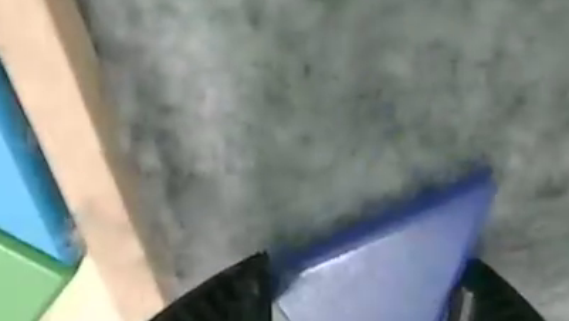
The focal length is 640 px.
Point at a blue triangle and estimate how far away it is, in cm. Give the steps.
Location: (363, 297)
Edges: (305, 248), (444, 309)
Size in pixels = sqrt((444 - 305)^2 + (309 - 248)^2) = 152 px
Actual size: about 2.7 cm
Distance = focal length * actual size / size in pixels = 640 * 2.7 / 152 = 11.4 cm
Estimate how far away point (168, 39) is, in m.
0.097
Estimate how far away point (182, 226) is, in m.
0.120
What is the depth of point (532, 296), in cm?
12.5
